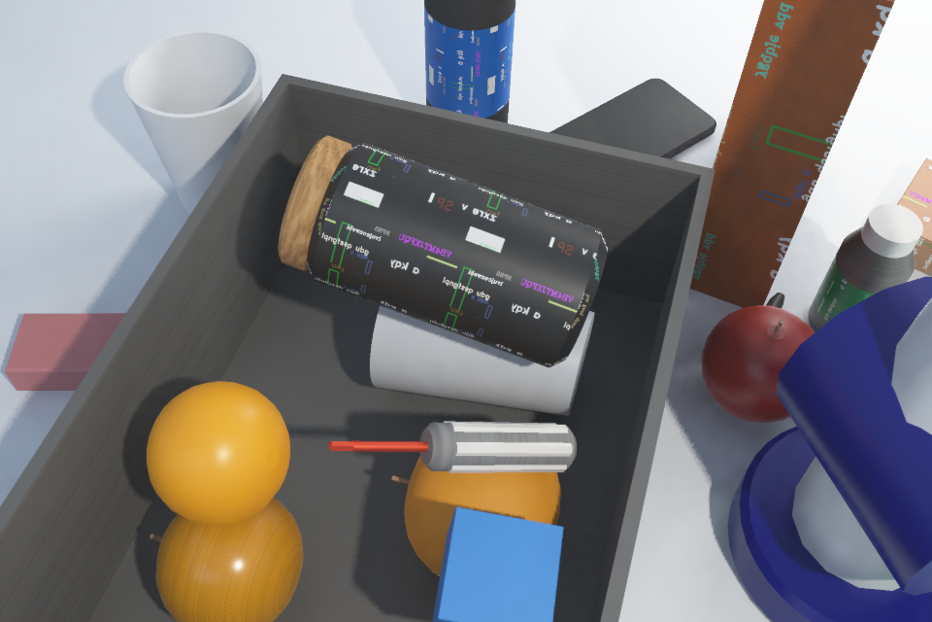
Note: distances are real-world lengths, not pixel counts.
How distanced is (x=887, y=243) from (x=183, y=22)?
1.874ft

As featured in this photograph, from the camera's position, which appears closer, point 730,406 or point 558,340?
point 558,340

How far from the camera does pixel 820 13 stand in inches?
17.98

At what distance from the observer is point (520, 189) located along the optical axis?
584 millimetres

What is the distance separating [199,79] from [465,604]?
406 millimetres

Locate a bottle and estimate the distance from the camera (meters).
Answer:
(868, 261), 0.557 meters

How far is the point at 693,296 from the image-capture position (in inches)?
24.97

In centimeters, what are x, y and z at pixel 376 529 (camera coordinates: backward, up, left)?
(-53.0, -12.0, 4.9)

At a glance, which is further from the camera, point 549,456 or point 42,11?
point 42,11

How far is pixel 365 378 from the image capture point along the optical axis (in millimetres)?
589

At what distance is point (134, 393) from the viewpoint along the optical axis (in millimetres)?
484

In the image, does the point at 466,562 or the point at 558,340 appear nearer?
the point at 466,562

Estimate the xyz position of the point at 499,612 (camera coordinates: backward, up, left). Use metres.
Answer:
(-0.396, -0.123, -0.014)

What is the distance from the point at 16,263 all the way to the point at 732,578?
1.610ft

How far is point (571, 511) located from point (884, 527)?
18.0 centimetres

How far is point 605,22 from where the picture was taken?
0.808m

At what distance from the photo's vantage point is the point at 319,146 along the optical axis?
0.465 meters

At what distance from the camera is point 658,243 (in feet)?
1.919

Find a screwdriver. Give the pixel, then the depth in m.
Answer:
(483,447), 0.436 m
